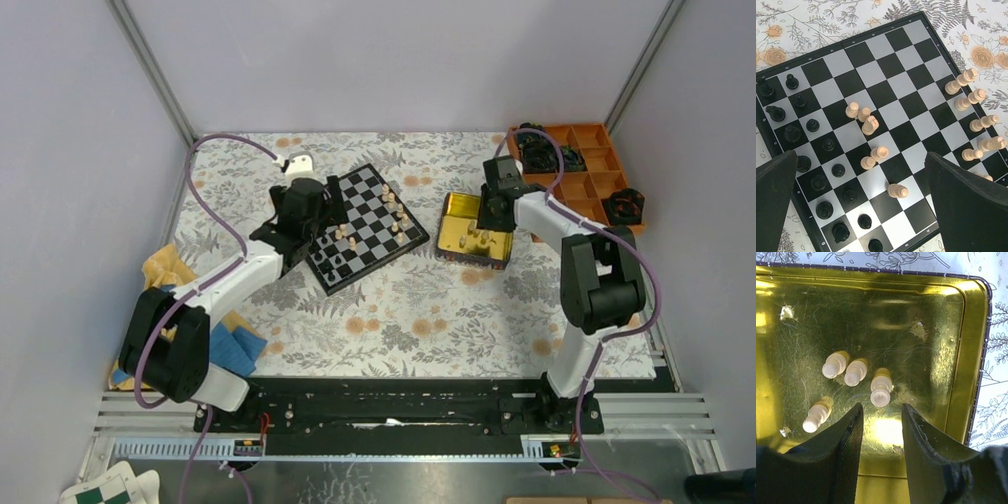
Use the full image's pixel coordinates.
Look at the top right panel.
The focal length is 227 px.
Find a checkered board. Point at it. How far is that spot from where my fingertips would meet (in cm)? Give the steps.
Where the fingertips would meet: at (861, 157), depth ≈ 14.9 cm
Checkered board: at (889, 68), depth ≈ 31.1 cm
Forward = object depth - fingertip depth = 31.1 - 14.9 = 16.2 cm
Right of the fingertips ≈ 3.5 cm
Down from the fingertips ≈ -10.1 cm
Total distance = sqrt(forward^2 + right^2 + down^2) = sqrt(16.2^2 + 3.5^2 + (-10.1)^2) = 19.4 cm
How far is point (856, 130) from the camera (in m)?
0.284
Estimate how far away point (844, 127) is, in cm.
28.2
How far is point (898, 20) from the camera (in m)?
0.332
